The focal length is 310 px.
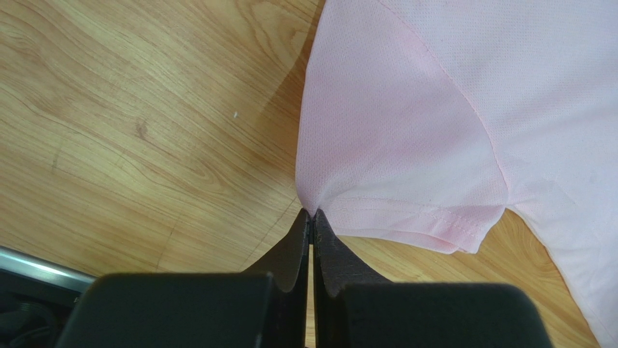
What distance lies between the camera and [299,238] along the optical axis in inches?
4.15

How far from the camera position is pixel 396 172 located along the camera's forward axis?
0.627 feet

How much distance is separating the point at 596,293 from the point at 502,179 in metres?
0.203

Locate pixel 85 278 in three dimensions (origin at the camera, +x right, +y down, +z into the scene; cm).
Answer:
(-12.7, 5.6, 17.3)

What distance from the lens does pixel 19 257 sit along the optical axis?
16.0 cm

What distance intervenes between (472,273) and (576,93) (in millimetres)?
149

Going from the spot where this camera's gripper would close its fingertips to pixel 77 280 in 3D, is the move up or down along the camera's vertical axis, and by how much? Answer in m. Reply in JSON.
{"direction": "down", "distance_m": 0.038}

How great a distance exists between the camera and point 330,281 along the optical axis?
7.0 centimetres

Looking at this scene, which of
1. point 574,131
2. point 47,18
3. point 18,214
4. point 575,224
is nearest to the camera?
point 47,18

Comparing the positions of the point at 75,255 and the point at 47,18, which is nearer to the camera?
the point at 47,18

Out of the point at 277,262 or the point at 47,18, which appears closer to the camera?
the point at 277,262

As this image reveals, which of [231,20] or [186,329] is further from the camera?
[231,20]

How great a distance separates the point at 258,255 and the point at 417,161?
114 millimetres

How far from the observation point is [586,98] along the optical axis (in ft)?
0.692

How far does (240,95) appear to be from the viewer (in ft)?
0.526

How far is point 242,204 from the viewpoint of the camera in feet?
0.595

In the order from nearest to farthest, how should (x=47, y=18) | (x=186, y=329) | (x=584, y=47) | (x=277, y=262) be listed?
(x=186, y=329), (x=277, y=262), (x=47, y=18), (x=584, y=47)

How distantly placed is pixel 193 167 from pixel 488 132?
18.2 cm

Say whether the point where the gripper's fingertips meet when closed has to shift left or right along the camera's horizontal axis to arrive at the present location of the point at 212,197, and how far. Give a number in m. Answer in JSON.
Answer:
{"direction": "left", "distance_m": 0.056}

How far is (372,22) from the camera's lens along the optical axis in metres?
0.162

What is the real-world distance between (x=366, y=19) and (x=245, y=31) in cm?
6.2

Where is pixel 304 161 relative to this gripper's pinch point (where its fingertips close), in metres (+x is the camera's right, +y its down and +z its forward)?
(-0.004, -0.027, 0.026)

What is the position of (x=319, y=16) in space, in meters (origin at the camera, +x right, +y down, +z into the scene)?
(0.003, -0.080, 0.156)

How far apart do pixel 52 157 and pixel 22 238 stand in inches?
1.88

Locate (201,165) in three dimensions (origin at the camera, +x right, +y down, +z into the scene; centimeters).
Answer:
(-6.0, -0.6, 16.8)

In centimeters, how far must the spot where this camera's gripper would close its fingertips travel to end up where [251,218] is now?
5.1

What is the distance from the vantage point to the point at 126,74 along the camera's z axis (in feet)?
0.474
